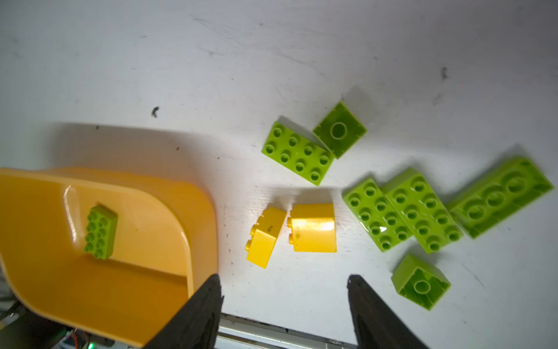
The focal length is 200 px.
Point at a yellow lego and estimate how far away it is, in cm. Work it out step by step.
Pixel: (311, 221)
Edges: (291, 229), (335, 227)
Apparent span = √((335 - 291)² + (229 - 227)²) = 44 px
Actual span ≈ 3.8 cm
Distance = focal length · actual span / apparent span = 200 · 3.8 / 44 = 17.3 cm
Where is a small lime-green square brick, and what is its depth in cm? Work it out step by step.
Pixel: (101, 217)
Edges: (96, 258), (104, 206)
Apparent span = √((104 - 96)² + (258 - 206)²) = 53 px
Actual span ≈ 6.8 cm
Distance = focal length · actual span / apparent span = 200 · 6.8 / 53 = 25.7 cm
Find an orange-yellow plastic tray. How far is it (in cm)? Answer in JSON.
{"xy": [119, 297], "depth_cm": 23.3}
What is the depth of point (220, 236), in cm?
23.2
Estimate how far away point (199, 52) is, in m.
0.19
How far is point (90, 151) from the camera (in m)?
0.24
